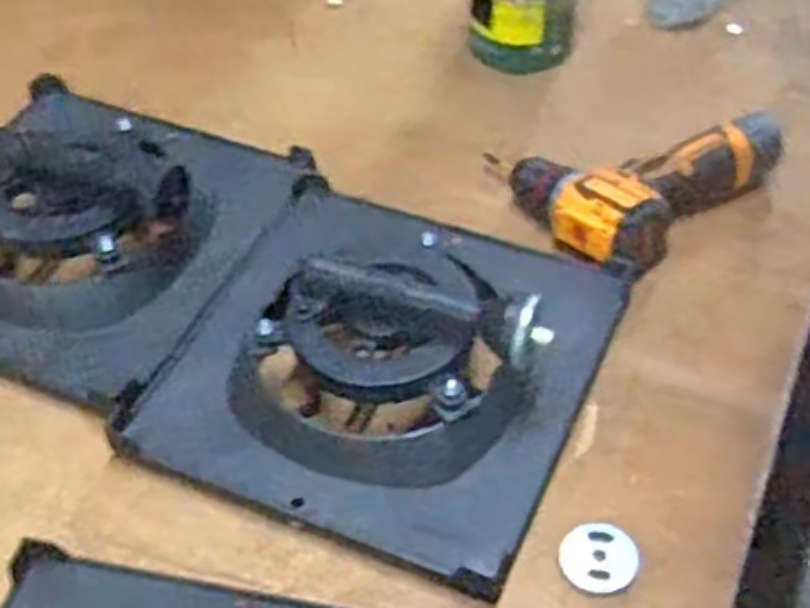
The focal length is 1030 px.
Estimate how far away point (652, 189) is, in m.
0.830
